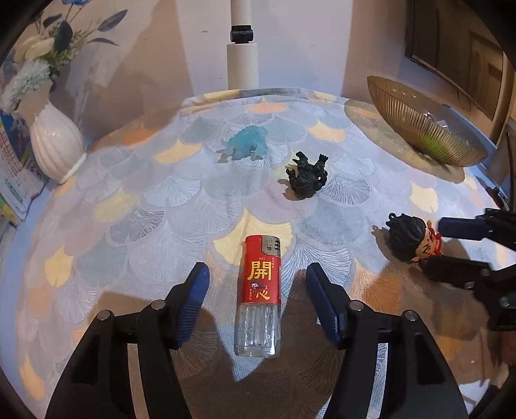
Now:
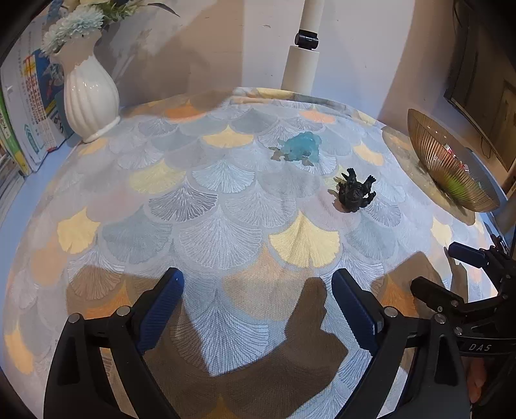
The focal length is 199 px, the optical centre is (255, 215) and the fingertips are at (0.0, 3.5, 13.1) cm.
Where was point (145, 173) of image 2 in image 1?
[106, 203]
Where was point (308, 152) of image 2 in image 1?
[254, 146]
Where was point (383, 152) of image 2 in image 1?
[345, 126]
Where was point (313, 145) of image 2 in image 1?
[257, 138]
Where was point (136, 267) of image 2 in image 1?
[104, 290]
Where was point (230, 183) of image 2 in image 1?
[177, 197]
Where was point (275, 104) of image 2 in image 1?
[223, 106]
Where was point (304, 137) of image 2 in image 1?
[245, 132]
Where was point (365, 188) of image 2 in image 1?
[317, 169]
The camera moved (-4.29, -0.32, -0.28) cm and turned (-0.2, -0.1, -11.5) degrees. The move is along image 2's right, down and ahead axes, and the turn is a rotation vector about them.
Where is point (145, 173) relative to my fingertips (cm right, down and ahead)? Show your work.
Same point in image 1: (106, 203)
Lens distortion: too large to triangulate
Estimated depth: about 16.5 cm
Right of the camera: about -10.5 cm
Down from the camera: about -3.9 cm
From the fingertips = (right, down, depth) - fingertips = (-10.5, -3.9, 16.5) - (0.0, 3.5, 13.1) = (-10.5, -7.4, 3.4) cm
Between the fingers? no
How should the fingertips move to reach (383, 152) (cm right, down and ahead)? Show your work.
Same point in image 1: (345, 126)
Lens distortion: too large to triangulate
Estimated depth: about 24.8 cm
Right of the camera: about 19.6 cm
Down from the camera: about -9.7 cm
From the fingertips = (right, down, depth) - fingertips = (19.6, -9.7, 24.8) - (0.0, 3.5, 13.1) = (19.6, -13.2, 11.7) cm
Between the fingers? no
